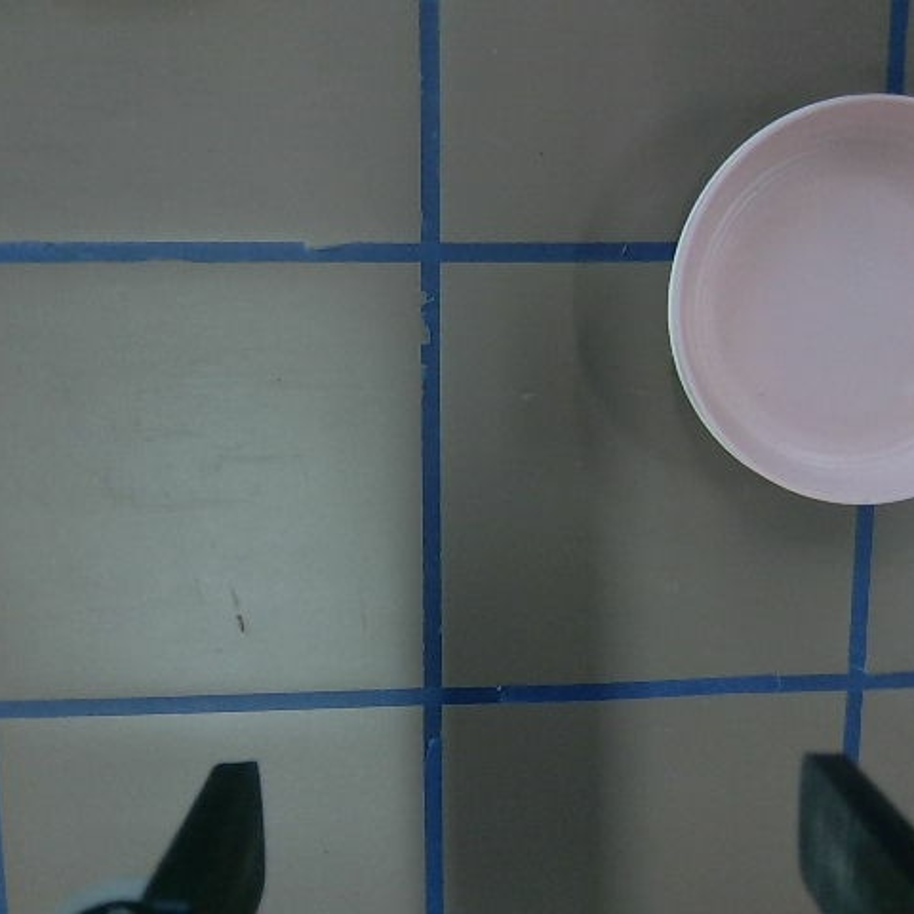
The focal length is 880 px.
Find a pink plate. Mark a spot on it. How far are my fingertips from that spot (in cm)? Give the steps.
Where the fingertips would meet: at (524, 777), depth ≈ 16.0 cm
Pink plate: at (863, 315), depth ≈ 47.1 cm
Forward = object depth − fingertip depth = 47.1 − 16.0 = 31.1 cm
Right of the fingertips ≈ 20.5 cm
Down from the fingertips ≈ -13.5 cm
Distance = √(forward² + right² + down²) = √(31.1² + 20.5² + (-13.5)²) = 39.6 cm
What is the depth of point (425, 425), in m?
0.47
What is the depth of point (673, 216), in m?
0.46
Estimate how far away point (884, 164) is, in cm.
45.3
